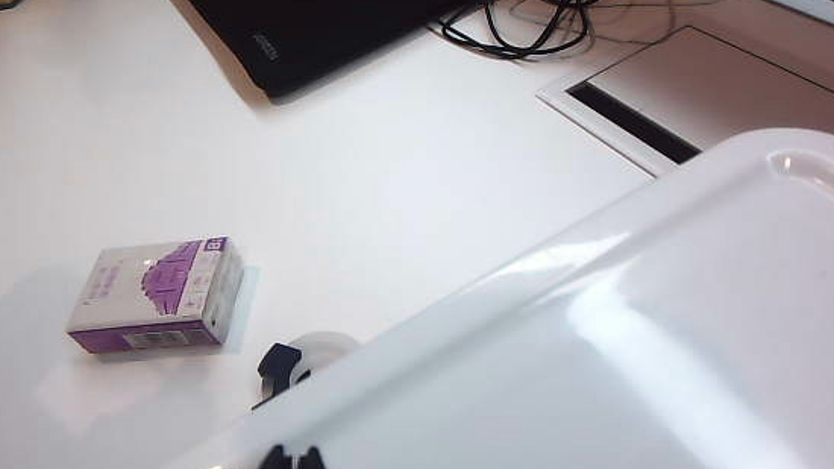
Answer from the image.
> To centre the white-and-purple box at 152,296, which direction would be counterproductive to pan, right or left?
right
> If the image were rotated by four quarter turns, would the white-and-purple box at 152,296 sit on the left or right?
left
